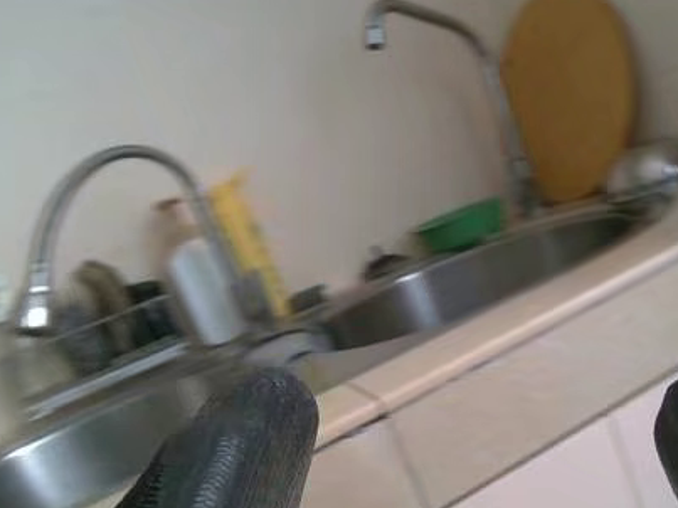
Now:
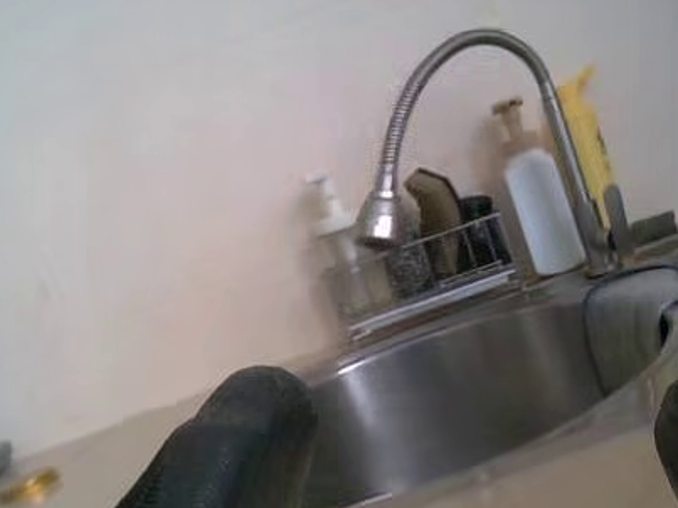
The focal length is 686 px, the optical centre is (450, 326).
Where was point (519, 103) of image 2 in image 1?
[178, 201]
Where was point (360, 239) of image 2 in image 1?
[17, 330]
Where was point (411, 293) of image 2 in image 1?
[91, 371]
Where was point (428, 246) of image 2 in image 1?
[103, 328]
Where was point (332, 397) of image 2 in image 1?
[8, 479]
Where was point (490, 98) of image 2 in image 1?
[151, 197]
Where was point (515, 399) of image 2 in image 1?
hidden
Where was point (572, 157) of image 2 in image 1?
[224, 245]
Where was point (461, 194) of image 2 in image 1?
[130, 280]
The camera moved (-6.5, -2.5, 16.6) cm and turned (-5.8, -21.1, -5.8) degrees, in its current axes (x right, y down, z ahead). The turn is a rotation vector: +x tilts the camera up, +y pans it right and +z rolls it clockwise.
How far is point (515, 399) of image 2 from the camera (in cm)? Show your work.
Match in image 1: hidden, so can't triangulate
Depth by eye ~ 68.6 cm
